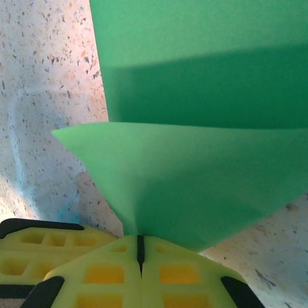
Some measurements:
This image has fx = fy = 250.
larger camera distance the spot at pixel (49, 144) or the spot at pixel (73, 276) ... spot at pixel (49, 144)
shallower of the spot at pixel (284, 283) and the spot at pixel (11, 203) ... spot at pixel (284, 283)
distance from the spot at pixel (246, 49) to the spot at pixel (49, 144) (centimeters) ... 11.3
the paper seen at (221, 84) observed depth (centimeters) ... 7.2
d(the spot at pixel (98, 32), the paper seen at (221, 84)) (centimeters) ... 5.3
